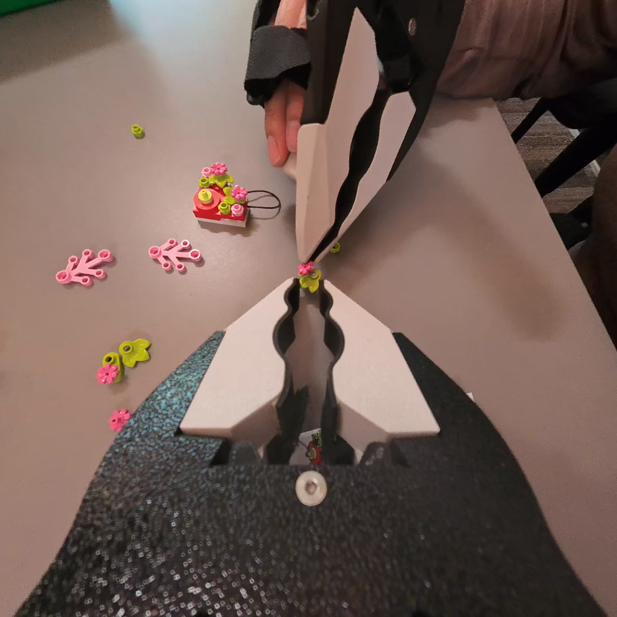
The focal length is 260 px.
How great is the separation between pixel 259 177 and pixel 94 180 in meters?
0.110

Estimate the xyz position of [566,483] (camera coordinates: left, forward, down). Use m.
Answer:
(-0.139, 0.140, 0.094)

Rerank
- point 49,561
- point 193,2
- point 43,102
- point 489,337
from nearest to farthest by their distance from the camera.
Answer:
point 49,561 → point 489,337 → point 43,102 → point 193,2

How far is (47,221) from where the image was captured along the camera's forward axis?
0.533ft

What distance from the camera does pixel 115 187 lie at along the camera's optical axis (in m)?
0.175

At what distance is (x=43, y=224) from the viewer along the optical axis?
161 mm

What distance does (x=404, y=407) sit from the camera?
0.069 metres

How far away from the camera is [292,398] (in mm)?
142

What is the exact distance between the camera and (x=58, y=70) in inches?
7.97

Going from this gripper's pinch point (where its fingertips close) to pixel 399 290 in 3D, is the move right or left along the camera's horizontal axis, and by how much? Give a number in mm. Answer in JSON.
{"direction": "right", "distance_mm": 59}

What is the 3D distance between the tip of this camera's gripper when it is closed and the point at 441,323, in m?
0.088

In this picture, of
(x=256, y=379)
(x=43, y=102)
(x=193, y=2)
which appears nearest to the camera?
(x=256, y=379)

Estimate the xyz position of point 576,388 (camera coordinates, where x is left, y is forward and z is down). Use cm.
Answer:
(-16.2, 15.7, 4.8)

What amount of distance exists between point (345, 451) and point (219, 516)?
0.103 m

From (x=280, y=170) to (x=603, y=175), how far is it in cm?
28.8

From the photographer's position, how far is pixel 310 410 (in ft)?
0.463

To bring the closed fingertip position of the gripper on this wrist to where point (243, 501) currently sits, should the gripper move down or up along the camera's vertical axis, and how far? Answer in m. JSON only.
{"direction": "down", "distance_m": 0.051}

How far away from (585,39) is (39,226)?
17.70 inches

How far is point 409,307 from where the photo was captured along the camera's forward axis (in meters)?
0.165

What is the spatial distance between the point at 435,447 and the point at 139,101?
28.6 centimetres

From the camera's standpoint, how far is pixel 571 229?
17.76 inches

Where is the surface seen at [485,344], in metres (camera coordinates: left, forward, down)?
(-0.110, 0.161, 0.023)

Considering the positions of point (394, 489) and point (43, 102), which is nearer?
point (394, 489)

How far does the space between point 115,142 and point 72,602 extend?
0.243 m

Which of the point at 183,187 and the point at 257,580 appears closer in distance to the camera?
the point at 257,580

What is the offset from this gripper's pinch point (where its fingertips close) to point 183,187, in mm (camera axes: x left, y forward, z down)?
(87, 27, -68)

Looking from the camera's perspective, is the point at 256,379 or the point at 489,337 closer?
the point at 256,379
